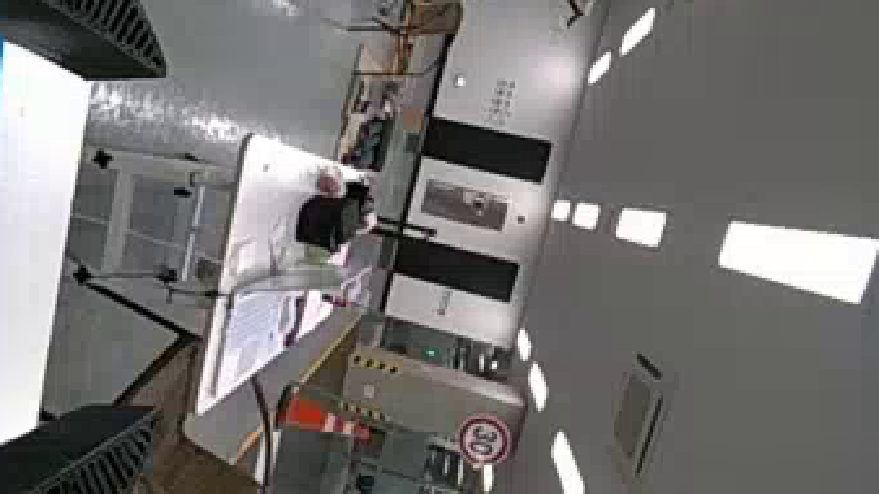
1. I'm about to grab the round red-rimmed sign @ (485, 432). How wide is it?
0.43 m
